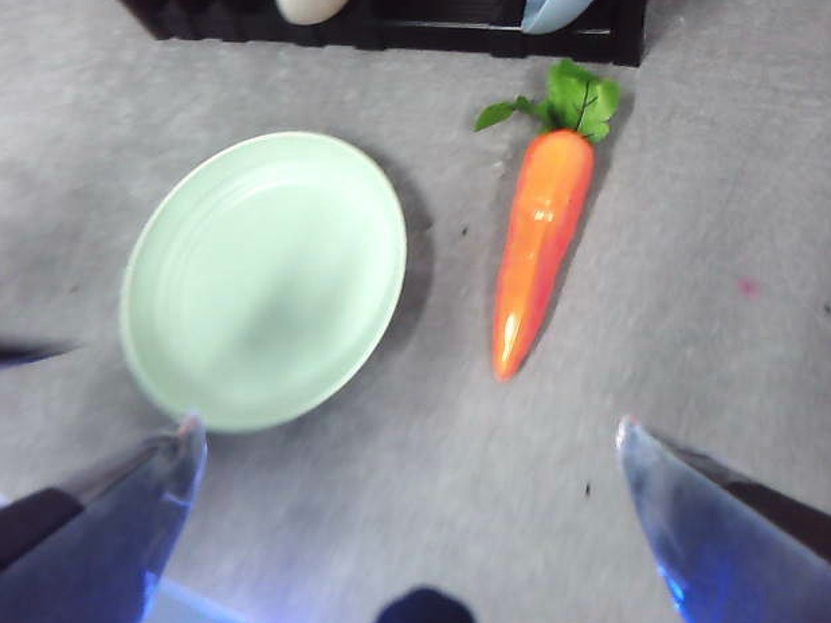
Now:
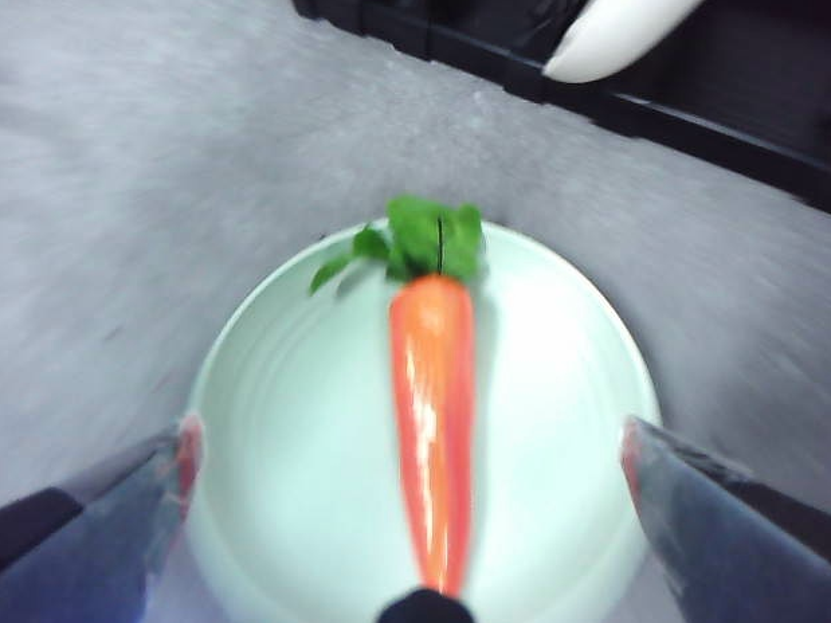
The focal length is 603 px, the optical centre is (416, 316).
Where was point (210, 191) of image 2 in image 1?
[118, 175]
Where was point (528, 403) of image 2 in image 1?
[341, 243]
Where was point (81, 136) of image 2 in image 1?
[28, 167]
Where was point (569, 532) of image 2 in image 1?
[376, 312]
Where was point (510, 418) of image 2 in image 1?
[331, 256]
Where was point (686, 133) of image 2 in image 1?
[412, 38]
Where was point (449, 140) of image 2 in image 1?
[267, 92]
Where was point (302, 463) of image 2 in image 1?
[207, 325]
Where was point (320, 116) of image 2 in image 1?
[181, 103]
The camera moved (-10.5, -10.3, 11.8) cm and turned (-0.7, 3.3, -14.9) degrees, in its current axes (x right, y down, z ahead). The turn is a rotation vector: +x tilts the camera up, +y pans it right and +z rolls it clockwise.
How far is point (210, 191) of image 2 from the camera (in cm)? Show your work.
Match in image 1: (118, 175)
Lens distortion: small
Corrected for the turn = (118, 175) rotated by (0.7, -3.3, 14.9) degrees = (122, 84)
Parallax in y = 84 - 191 = -107 px
Pixels from centre = 84 - 316 = -232 px
Depth = (focal length * move down - pixels from centre * move ahead) / parallax = (603 * (-10.3) - (-232) * 11.8) / (-107) = (-6210.9 - (-2737.6)) / (-107) = -3473.3 / (-107) = 32.5 cm
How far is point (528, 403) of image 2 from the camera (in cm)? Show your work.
Match in image 1: (341, 243)
Lens distortion: small
Corrected for the turn = (341, 243) rotated by (0.7, -3.3, 14.9) degrees = (328, 213)
Parallax in x = 328 - 528 = -200 px
Pixels from centre = 328 - 416 = -88 px
Depth = (focal length * move right - pixels from centre * move ahead) / parallax = (603 * (-10.5) - (-88) * 11.8) / (-200) = (-6331.5 - (-1038.4)) / (-200) = -5293.1 / (-200) = 26.5 cm
